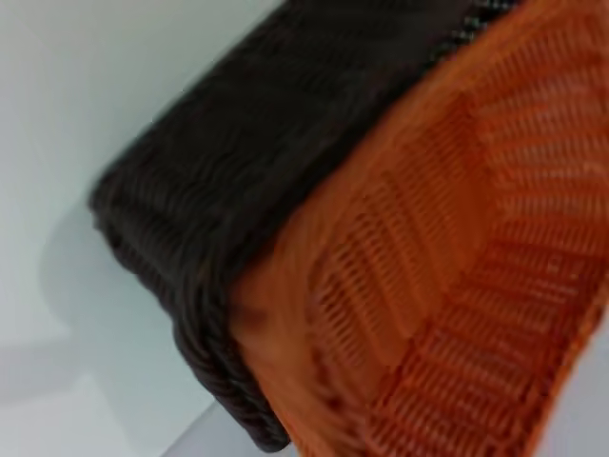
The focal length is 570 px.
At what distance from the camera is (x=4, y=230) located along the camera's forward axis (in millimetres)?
212

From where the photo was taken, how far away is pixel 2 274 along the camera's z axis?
220 mm

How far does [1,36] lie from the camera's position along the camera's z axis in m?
0.182
